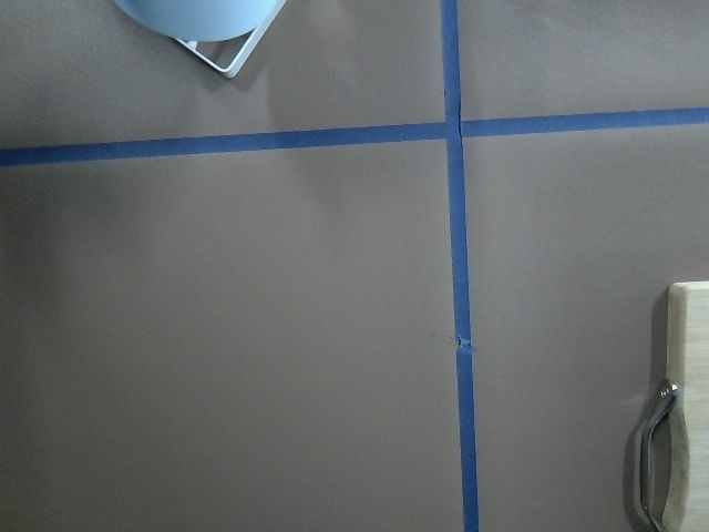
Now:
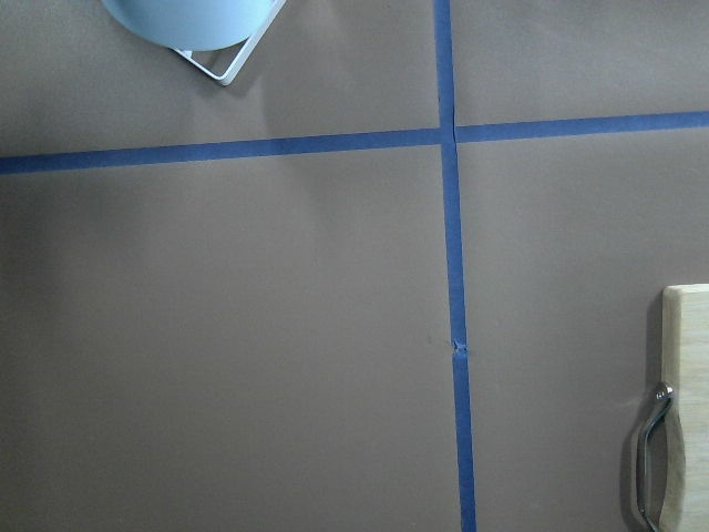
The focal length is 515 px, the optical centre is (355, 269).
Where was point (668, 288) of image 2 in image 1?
[674, 285]
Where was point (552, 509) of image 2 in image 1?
[555, 506]
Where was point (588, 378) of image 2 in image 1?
[593, 375]
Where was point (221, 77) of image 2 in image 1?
[225, 69]
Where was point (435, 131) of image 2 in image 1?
[441, 125]
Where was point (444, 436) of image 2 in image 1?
[448, 432]
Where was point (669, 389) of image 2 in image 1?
[674, 386]
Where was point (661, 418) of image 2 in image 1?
[666, 415]
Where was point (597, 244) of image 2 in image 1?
[603, 240]
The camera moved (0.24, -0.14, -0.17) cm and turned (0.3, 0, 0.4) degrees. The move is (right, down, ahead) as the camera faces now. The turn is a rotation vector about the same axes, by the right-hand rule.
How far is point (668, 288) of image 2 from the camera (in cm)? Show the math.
Match in image 1: (674, 285)
Lens distortion: small
With the camera's turn undone = (674, 285) rotated by (-0.3, 0, -0.4) degrees = (674, 285)
Disparity in x = 674 - 668 = 6 px, too small to triangulate
Estimated depth ≈ 32.6 cm
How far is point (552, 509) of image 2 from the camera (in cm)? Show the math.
Match in image 1: (555, 506)
Lens distortion: small
With the camera's turn undone = (555, 506) rotated by (-0.3, 0, -0.4) degrees = (557, 508)
Disparity in x = 557 - 552 = 5 px, too small to triangulate
Estimated depth ≈ 34.0 cm
